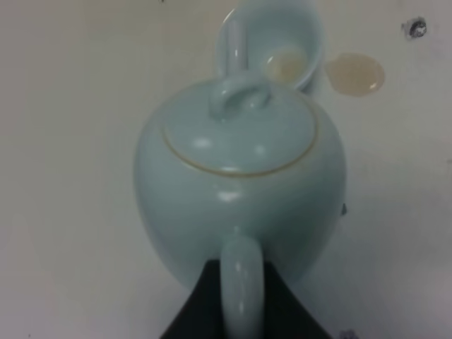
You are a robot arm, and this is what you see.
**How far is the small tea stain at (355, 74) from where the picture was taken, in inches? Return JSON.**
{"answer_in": 9.3}

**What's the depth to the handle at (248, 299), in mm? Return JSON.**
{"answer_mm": 91}

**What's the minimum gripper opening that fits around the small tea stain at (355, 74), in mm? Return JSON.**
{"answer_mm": 30}

